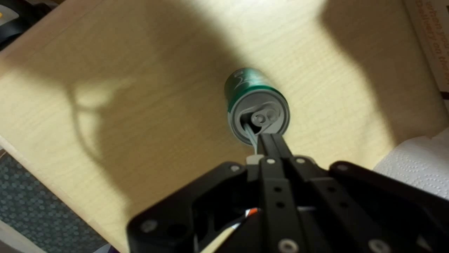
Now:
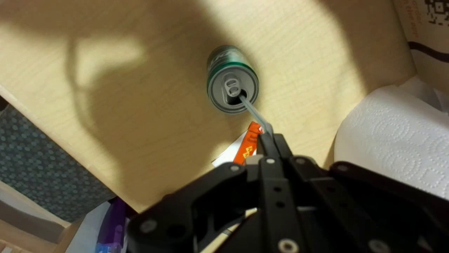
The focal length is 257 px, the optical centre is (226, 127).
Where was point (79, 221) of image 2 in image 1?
out of view
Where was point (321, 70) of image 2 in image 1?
[345, 120]
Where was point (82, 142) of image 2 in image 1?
[83, 194]
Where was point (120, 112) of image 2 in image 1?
[125, 164]
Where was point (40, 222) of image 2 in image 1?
out of view
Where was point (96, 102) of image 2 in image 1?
[101, 153]
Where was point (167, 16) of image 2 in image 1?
[179, 66]
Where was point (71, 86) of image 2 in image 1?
[75, 137]
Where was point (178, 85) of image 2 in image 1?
[188, 136]
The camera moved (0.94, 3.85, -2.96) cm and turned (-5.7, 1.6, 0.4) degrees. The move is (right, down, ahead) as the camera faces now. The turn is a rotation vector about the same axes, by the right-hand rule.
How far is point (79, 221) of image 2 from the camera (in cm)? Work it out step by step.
Match in image 1: out of view, so can't triangulate
Depth ≈ 100.1 cm
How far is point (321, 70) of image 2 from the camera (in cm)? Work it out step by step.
Match in image 1: (345, 120)
Lens distortion: small
Corrected for the turn = (345, 120) rotated by (5.7, -1.6, -0.4) degrees = (337, 94)
Disparity in y = 94 - 70 = 24 px
Pixels from centre = 94 - 127 = -33 px
Depth = (focal length * move down - pixels from centre * move ahead) / disparity = (257 * 3.85 - (-33) * (-2.96)) / 24 = (989.45 - 97.68) / 24 = 891.77 / 24 = 37.2 cm
